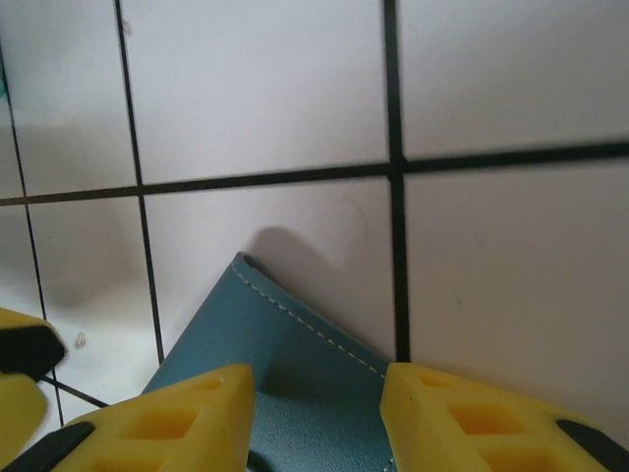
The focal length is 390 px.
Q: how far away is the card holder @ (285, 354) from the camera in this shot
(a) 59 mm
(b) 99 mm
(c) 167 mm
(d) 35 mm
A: (b) 99 mm
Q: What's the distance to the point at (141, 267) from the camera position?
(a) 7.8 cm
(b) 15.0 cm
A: (b) 15.0 cm
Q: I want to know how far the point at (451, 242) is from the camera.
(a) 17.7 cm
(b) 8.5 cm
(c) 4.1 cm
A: (b) 8.5 cm
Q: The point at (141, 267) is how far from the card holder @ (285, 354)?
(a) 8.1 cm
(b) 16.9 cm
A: (a) 8.1 cm
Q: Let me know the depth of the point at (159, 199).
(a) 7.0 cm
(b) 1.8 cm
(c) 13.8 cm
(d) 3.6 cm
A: (c) 13.8 cm
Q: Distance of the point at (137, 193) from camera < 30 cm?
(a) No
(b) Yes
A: (b) Yes
